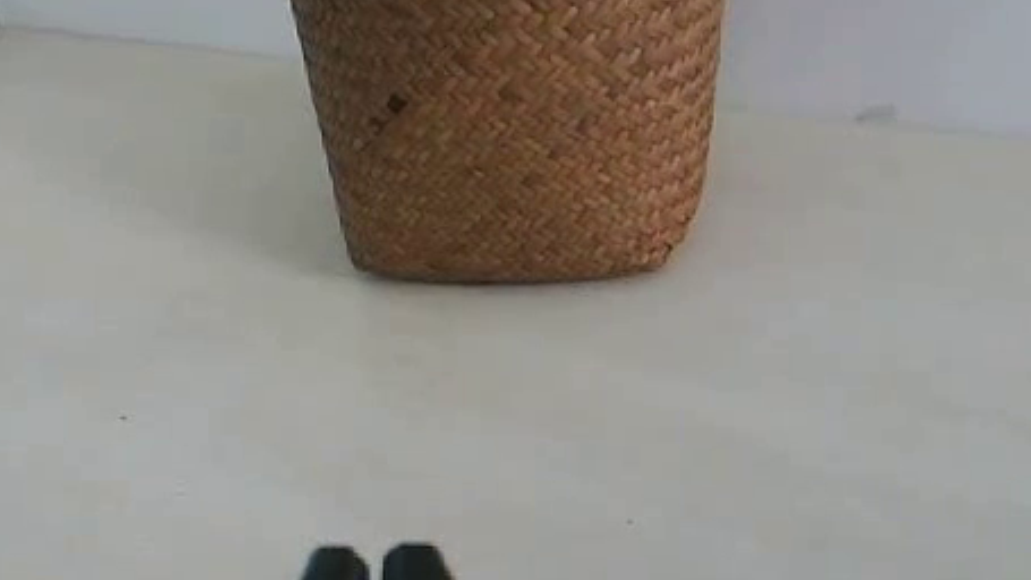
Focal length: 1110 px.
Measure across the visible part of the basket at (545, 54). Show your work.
Physical size ≈ 19.1 cm
Edge pixels: (304, 54), (717, 54)
Size in pixels = 717 - 304 = 413 px
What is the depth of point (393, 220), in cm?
54.6
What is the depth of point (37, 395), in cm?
54.3
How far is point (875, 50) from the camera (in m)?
0.619
